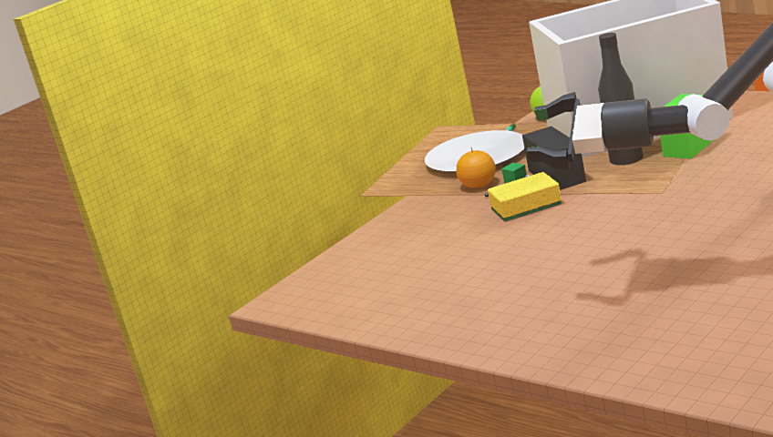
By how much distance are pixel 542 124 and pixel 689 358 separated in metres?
0.982

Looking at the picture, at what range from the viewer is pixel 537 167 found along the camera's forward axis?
2165mm

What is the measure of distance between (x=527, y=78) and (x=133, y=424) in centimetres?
250.5

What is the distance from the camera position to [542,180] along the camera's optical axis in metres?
2.065

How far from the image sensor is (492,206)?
2.083m

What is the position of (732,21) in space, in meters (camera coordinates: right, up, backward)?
(1.439, 0.821, -5.055)

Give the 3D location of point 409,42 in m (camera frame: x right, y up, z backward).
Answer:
(0.051, 0.386, -2.656)

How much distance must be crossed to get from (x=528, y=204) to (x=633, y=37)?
0.380 metres

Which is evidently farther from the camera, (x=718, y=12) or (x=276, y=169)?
(x=276, y=169)

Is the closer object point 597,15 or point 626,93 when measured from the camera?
point 626,93

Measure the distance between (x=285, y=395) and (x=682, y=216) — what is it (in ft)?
3.095

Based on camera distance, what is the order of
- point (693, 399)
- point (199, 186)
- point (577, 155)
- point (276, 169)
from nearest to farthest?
point (693, 399), point (577, 155), point (199, 186), point (276, 169)

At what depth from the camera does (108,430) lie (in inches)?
119.90

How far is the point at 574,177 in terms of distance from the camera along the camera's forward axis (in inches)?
83.07

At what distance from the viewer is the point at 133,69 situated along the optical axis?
210.8cm

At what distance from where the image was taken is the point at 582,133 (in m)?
1.696

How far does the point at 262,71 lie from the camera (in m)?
2.337
